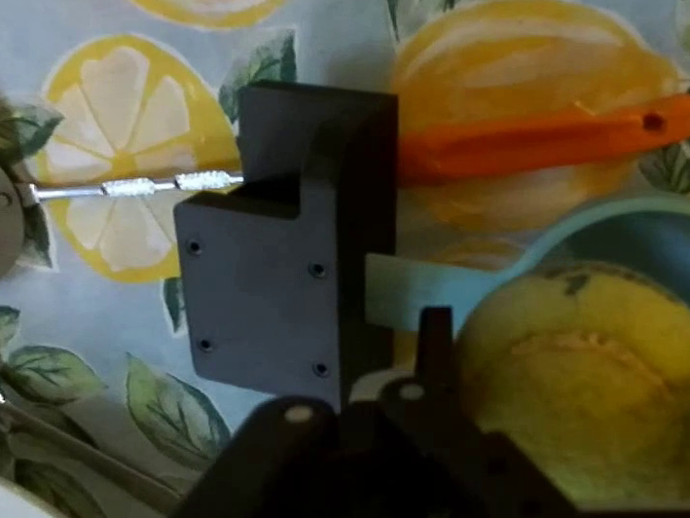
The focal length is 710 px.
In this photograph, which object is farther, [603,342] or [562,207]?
[562,207]

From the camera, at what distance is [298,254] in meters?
0.178

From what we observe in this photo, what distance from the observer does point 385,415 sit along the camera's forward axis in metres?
0.116

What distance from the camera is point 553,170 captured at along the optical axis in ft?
0.670

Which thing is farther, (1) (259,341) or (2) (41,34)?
(2) (41,34)

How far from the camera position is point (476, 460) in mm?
95

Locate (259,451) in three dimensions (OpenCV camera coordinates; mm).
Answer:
(-12, 28, 109)

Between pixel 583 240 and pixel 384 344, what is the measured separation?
7.3 centimetres

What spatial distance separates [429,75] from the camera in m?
0.207

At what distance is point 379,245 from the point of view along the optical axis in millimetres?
202

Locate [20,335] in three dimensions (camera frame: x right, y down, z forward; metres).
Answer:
(-0.118, 0.028, 0.285)

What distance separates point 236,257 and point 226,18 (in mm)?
81

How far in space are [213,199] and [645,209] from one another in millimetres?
108

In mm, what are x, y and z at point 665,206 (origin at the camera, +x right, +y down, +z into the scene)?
(78, -13, 165)

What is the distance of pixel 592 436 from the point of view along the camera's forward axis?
12.7 centimetres

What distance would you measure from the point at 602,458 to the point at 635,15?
12.3 centimetres

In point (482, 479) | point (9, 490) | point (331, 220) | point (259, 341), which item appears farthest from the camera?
point (9, 490)

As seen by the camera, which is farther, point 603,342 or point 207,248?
point 207,248

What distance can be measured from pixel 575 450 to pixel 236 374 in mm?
104

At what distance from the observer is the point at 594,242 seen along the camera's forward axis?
0.565 ft

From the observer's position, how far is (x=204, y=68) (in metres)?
0.230

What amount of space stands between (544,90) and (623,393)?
0.334 ft

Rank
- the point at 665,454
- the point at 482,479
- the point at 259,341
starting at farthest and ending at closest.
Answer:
1. the point at 259,341
2. the point at 665,454
3. the point at 482,479
